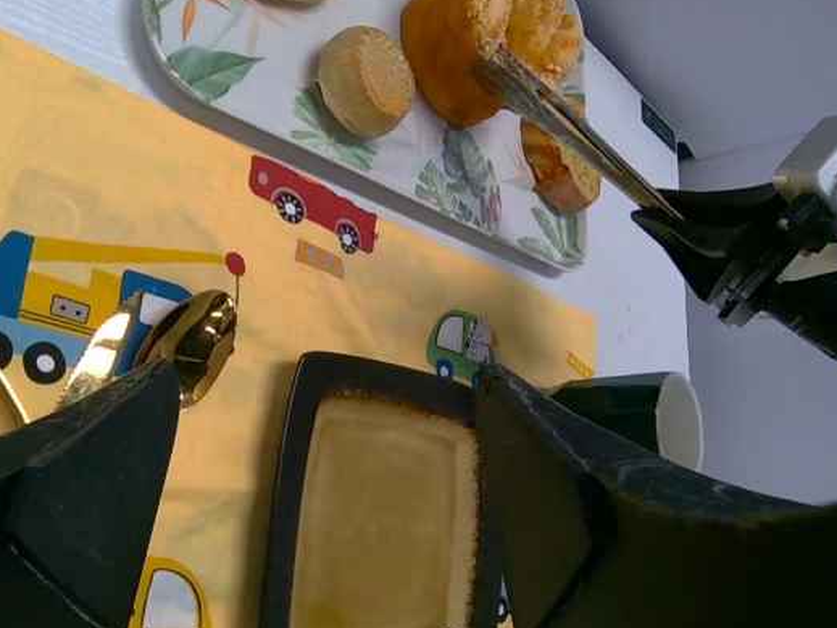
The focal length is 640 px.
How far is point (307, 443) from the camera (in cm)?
33.9
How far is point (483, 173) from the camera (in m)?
0.51
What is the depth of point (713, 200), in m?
0.39
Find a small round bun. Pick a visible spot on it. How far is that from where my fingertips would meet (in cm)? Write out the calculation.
Where the fingertips would meet: pixel (324, 376), depth ≈ 14.9 cm
Small round bun: pixel (363, 78), depth ≈ 37.4 cm
Forward = object depth - fingertip depth = 37.4 - 14.9 = 22.5 cm
Right of the fingertips ≈ 1.5 cm
Down from the fingertips ≈ -15.0 cm
Straight-line distance = √(forward² + right² + down²) = √(22.5² + 1.5² + (-15.0)²) = 27.1 cm
